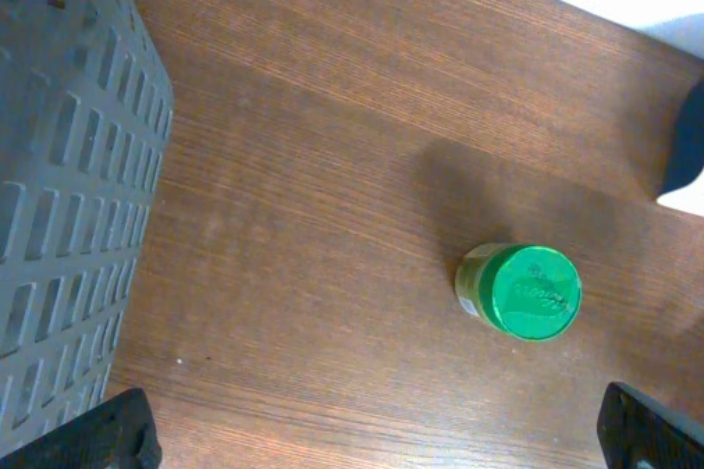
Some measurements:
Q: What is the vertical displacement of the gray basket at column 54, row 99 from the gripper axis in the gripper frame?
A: Up: 2.0in.
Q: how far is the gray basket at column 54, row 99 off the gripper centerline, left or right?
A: Left: 4.6in.
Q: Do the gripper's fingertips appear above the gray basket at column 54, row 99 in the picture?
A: No.
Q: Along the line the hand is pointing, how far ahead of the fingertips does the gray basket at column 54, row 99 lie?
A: Around 3.8in.
